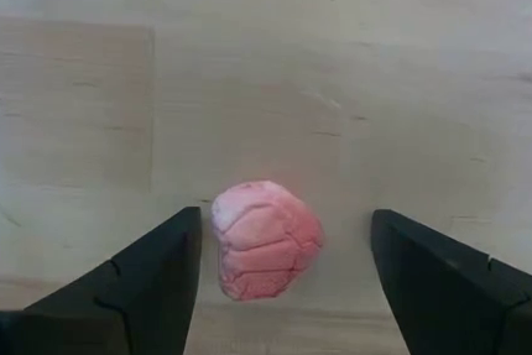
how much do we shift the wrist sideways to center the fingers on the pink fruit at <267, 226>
8 millimetres left

